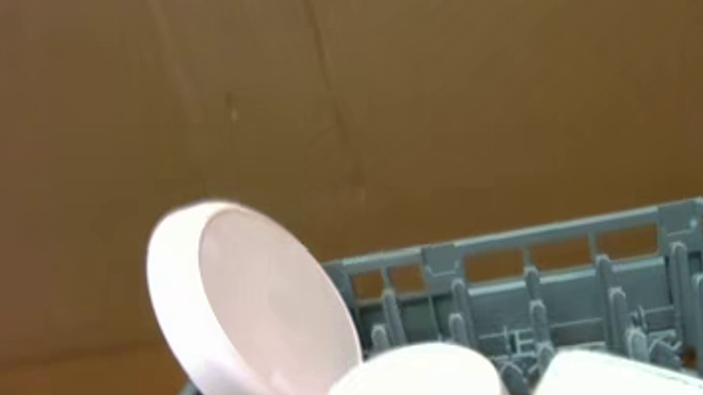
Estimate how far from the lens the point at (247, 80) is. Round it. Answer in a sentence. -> It's about 0.63 meters away.
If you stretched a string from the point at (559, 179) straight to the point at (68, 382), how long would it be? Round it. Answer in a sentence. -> I get 0.55 meters.
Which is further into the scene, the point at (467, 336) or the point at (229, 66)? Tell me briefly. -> Probably the point at (229, 66).
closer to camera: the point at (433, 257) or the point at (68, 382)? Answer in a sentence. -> The point at (433, 257) is closer to the camera.
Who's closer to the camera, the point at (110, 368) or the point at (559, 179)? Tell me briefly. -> Looks like the point at (559, 179).
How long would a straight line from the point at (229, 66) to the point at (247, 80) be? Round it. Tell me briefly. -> Straight line: 0.02 meters.
